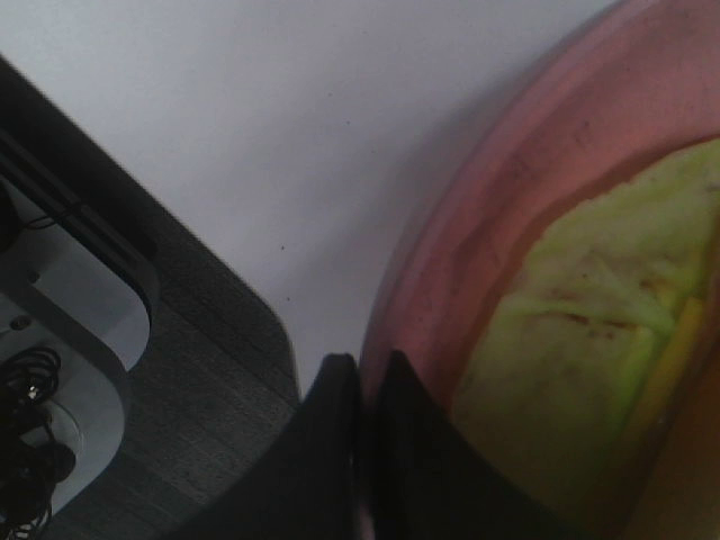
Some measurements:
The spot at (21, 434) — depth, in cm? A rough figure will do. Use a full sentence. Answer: Relative to the camera, the spot at (21, 434) sits at a depth of 38 cm.
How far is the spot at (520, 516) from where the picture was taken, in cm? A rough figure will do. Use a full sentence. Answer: The spot at (520, 516) lies at roughly 6 cm from the camera.
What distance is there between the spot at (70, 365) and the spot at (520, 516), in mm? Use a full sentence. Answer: The real-world distance between the spot at (70, 365) and the spot at (520, 516) is approximately 430 mm.
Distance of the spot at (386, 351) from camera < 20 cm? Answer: yes
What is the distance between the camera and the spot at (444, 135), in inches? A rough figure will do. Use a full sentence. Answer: The spot at (444, 135) sits 9 in from the camera.
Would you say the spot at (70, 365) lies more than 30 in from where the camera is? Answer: no
